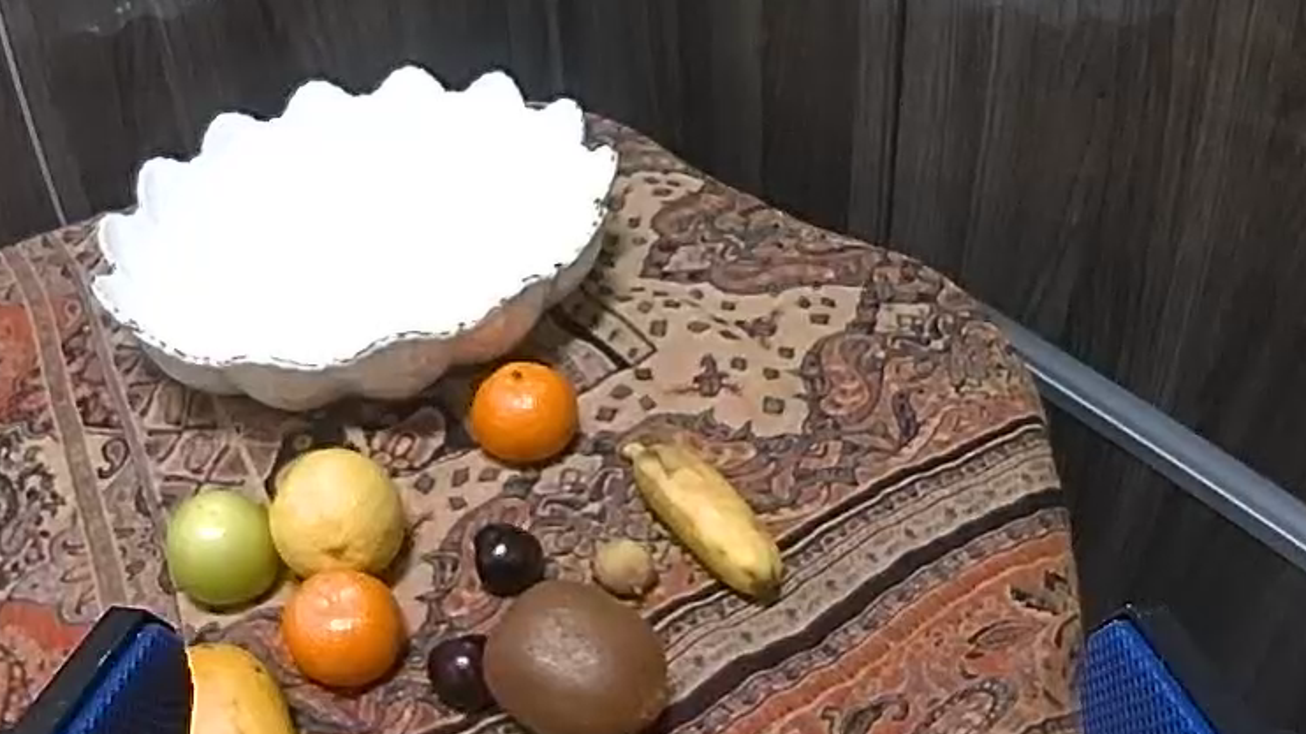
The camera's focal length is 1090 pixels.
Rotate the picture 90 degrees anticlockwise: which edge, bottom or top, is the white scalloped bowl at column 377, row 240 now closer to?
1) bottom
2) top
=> 1
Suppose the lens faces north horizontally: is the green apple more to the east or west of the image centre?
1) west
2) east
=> 1
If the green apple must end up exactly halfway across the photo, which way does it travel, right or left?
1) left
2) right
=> 2
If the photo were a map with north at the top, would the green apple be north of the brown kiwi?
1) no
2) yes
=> 2
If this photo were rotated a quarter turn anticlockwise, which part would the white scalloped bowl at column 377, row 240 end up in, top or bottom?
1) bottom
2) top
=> 1
